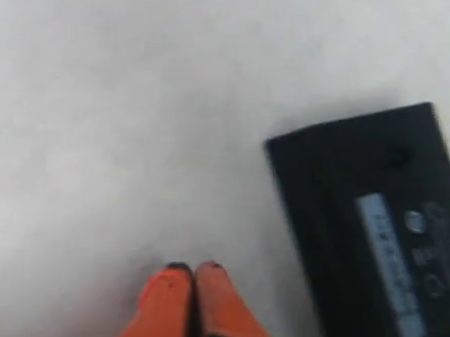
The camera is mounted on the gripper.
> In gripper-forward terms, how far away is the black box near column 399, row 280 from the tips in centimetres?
1.1 centimetres
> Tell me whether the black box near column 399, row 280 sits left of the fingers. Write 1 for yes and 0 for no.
0
